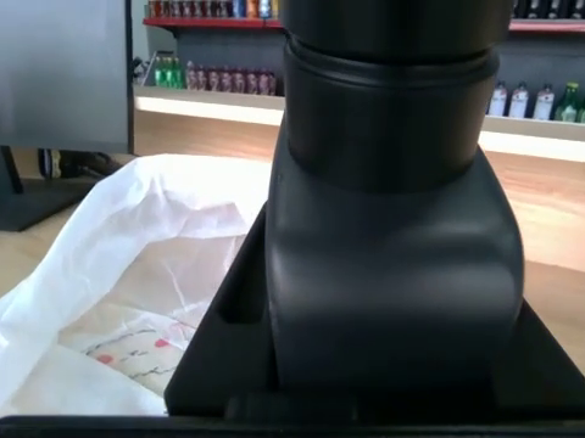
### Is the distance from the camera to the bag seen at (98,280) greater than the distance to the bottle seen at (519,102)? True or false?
False

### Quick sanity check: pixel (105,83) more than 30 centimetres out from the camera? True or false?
True

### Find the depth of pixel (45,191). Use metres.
0.717 metres

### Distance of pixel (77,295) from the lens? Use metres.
0.384 metres

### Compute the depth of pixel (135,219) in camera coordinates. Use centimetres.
42.6 centimetres

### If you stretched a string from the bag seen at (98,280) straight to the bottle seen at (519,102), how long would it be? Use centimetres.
187.3 centimetres

